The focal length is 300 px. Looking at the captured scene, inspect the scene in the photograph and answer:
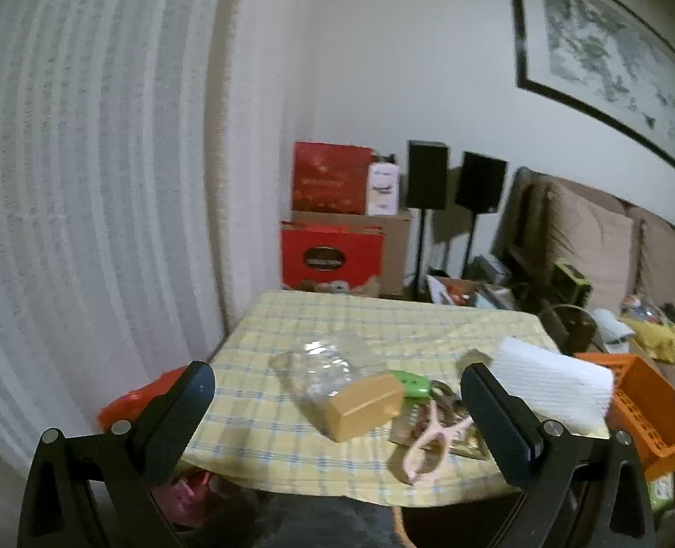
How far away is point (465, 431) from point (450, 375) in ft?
0.36

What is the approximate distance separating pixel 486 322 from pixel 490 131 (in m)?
0.96

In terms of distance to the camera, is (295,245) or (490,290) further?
(490,290)

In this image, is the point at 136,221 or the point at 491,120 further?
the point at 491,120

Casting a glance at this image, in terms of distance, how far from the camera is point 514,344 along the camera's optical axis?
0.36 meters

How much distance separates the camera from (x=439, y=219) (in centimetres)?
124.7

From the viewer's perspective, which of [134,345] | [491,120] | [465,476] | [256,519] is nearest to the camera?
[256,519]

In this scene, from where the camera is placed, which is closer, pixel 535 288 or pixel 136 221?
pixel 136 221

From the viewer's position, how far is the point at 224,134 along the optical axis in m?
0.42

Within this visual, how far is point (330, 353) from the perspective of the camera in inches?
17.12

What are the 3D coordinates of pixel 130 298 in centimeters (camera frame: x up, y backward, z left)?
(-4.1, -41.4, 35.3)

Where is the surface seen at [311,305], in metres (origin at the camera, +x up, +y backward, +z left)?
(-0.059, -0.560, 0.050)

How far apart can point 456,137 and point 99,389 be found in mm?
1400

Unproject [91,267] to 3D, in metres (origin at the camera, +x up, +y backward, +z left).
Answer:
(0.011, -0.324, 0.362)

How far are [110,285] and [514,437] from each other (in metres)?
0.51

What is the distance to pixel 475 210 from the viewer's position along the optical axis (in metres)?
1.04

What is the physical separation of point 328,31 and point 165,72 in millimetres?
954

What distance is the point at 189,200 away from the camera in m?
0.44

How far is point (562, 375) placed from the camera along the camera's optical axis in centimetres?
28.7

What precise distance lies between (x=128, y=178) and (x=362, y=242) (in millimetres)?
608

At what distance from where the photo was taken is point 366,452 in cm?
27.7

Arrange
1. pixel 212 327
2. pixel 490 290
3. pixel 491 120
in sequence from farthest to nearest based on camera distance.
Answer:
pixel 491 120
pixel 490 290
pixel 212 327

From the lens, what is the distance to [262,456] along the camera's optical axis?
264 millimetres
